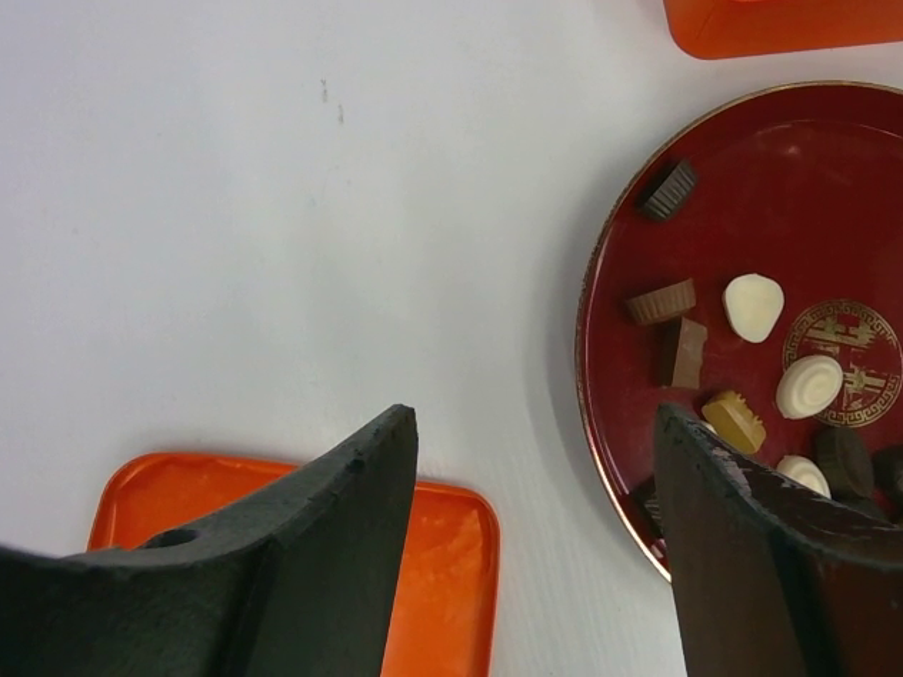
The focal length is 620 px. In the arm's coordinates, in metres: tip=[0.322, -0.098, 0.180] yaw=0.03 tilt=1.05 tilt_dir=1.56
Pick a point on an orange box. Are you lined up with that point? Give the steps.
Orange box: at (726, 23)
Spot straight below the gripper: (511, 428)
Error right in the picture: about 0.112 m
Error up in the picture: about 0.211 m
Picture right, in the arm's axes = (cos(yaw), sin(yaw)) = (cos(0.03), sin(0.03)) = (1.000, 0.030)
Picture up, in the arm's axes = (-sin(yaw), cos(yaw)) = (-0.030, 1.000)
Move = error right * picture right + error up * picture up = 0.112 * (1.000, 0.030) + 0.211 * (-0.030, 1.000) = (0.106, 0.214) m
Target = tip + move = (0.322, -0.098) + (0.106, 0.214) = (0.428, 0.116) m
Length of the move = sqrt(0.106^2 + 0.214^2) = 0.239 m
Lined up (within 0.02 m)? 0.239 >= 0.02, so no
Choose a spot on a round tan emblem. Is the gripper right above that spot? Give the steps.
Round tan emblem: at (840, 330)
Spot straight below the gripper: (511, 428)
Error right in the picture: about 0.179 m
Error up in the picture: about 0.052 m
Picture right, in the arm's axes = (cos(yaw), sin(yaw)) = (cos(0.03), sin(0.03)) = (1.000, 0.030)
Picture up, in the arm's axes = (-sin(yaw), cos(yaw)) = (-0.030, 1.000)
Move = error right * picture right + error up * picture up = 0.179 * (1.000, 0.030) + 0.052 * (-0.030, 1.000) = (0.177, 0.057) m
Target = tip + move = (0.322, -0.098) + (0.177, 0.057) = (0.499, -0.041) m
Length of the move = sqrt(0.177^2 + 0.057^2) = 0.186 m
Lined up (within 0.02 m)? 0.186 >= 0.02, so no
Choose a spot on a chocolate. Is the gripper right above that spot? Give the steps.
Chocolate: at (840, 454)
Spot straight below the gripper: (511, 428)
Error right in the picture: about 0.166 m
Error up in the picture: about -0.015 m
Picture right, in the arm's axes = (cos(yaw), sin(yaw)) = (cos(0.03), sin(0.03)) = (1.000, 0.030)
Picture up, in the arm's axes = (-sin(yaw), cos(yaw)) = (-0.030, 1.000)
Move = error right * picture right + error up * picture up = 0.166 * (1.000, 0.030) + (-0.015) * (-0.030, 1.000) = (0.166, -0.010) m
Target = tip + move = (0.322, -0.098) + (0.166, -0.010) = (0.488, -0.108) m
Length of the move = sqrt(0.166^2 + (-0.010)^2) = 0.166 m
Lined up (within 0.02 m)? 0.166 >= 0.02, so no
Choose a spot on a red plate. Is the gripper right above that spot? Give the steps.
Red plate: at (866, 199)
Spot straight below the gripper: (511, 428)
Error right in the picture: about 0.202 m
Error up in the picture: about 0.128 m
Picture right, in the arm's axes = (cos(yaw), sin(yaw)) = (cos(0.03), sin(0.03)) = (1.000, 0.030)
Picture up, in the arm's axes = (-sin(yaw), cos(yaw)) = (-0.030, 1.000)
Move = error right * picture right + error up * picture up = 0.202 * (1.000, 0.030) + 0.128 * (-0.030, 1.000) = (0.198, 0.134) m
Target = tip + move = (0.322, -0.098) + (0.198, 0.134) = (0.520, 0.036) m
Length of the move = sqrt(0.198^2 + 0.134^2) = 0.239 m
Lined up (within 0.02 m)? 0.239 >= 0.02, so no
